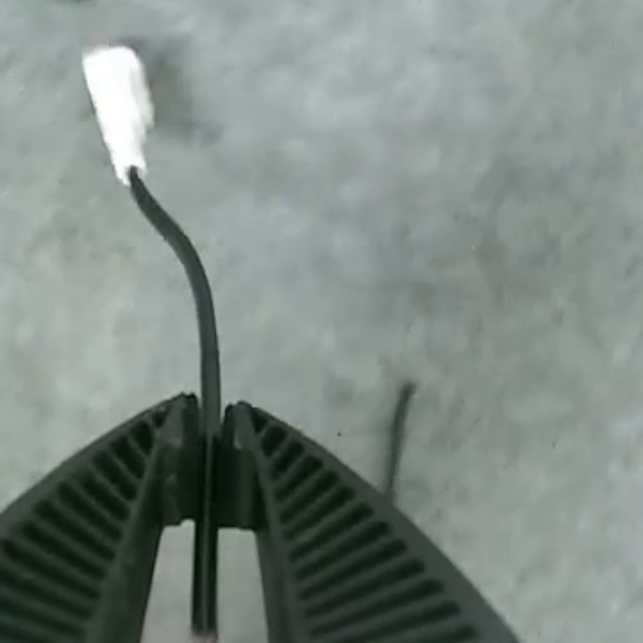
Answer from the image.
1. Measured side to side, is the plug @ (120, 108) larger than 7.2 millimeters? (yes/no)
yes
